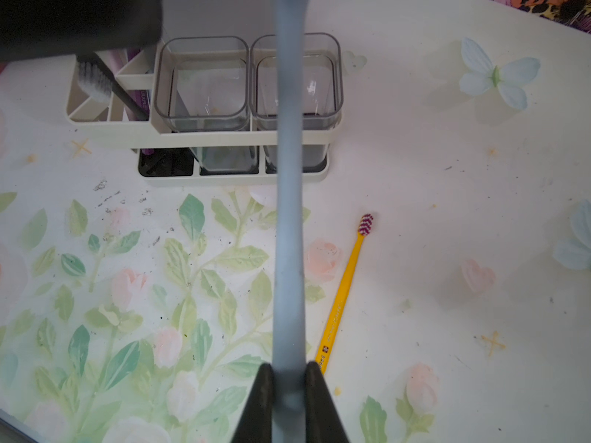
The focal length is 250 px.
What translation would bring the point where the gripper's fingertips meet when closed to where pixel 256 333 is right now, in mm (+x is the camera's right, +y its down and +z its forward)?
(-40, 61, 174)

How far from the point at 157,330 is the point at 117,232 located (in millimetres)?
120

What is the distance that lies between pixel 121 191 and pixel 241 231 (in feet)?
0.517

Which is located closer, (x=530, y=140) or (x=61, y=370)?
(x=61, y=370)

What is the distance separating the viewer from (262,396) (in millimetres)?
73

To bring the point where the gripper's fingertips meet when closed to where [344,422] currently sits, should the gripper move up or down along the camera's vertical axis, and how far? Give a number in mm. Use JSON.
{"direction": "down", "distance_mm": 139}

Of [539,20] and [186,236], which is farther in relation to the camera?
[539,20]

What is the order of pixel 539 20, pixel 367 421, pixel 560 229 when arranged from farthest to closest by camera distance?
pixel 539 20 → pixel 560 229 → pixel 367 421

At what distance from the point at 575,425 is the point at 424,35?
461 millimetres

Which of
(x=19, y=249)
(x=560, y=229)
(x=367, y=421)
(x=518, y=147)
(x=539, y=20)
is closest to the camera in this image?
(x=367, y=421)

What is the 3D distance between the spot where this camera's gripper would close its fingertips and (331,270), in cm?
19.6

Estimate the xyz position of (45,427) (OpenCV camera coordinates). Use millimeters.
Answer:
(-262, 201, 241)

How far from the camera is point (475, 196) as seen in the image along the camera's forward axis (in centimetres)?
31.1

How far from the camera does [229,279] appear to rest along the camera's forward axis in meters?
0.279

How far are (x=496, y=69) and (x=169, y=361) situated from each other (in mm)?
534

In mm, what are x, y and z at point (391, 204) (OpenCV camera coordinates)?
(115, -18, 305)

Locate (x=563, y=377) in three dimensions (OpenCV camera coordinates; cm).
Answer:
(28.2, 15.4, 26.6)

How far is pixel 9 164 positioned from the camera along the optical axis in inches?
12.01

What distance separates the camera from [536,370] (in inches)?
10.50

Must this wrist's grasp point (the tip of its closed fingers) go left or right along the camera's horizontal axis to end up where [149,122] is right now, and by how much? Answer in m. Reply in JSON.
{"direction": "left", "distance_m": 0.113}

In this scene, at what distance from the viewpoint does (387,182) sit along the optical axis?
1.023 feet

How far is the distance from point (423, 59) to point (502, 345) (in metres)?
0.345

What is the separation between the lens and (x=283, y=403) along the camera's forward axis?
0.273 feet

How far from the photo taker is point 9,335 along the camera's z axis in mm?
260

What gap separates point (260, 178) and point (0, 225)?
0.320 metres

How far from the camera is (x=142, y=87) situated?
206 millimetres

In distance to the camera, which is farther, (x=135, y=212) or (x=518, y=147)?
(x=518, y=147)
